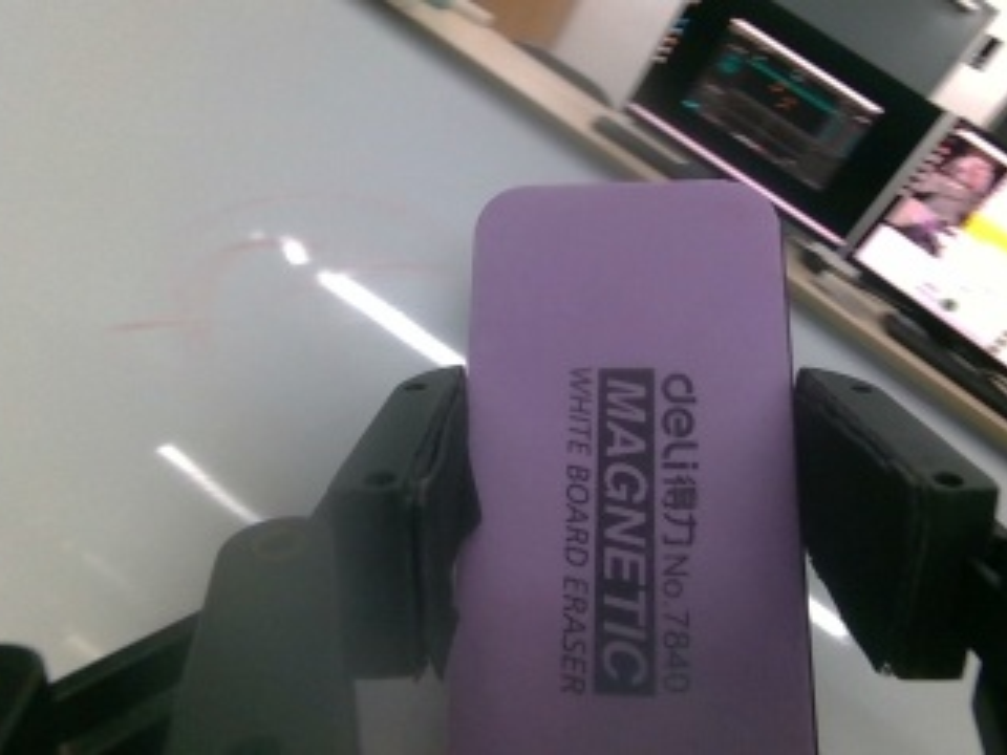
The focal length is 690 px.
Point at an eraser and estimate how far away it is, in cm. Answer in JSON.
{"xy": [630, 649], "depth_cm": 8.7}
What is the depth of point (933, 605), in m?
0.073
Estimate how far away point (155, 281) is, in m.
0.128
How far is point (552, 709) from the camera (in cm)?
8.5
